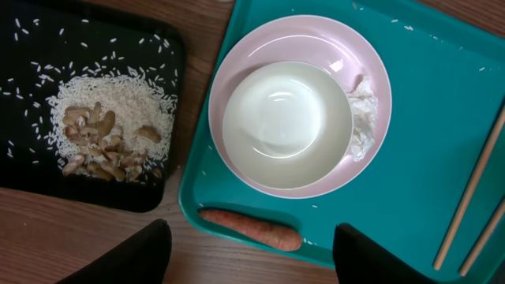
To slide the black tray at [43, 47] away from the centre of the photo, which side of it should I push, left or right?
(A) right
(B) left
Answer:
(A) right
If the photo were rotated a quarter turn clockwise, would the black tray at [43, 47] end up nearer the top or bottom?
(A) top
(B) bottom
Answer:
(A) top
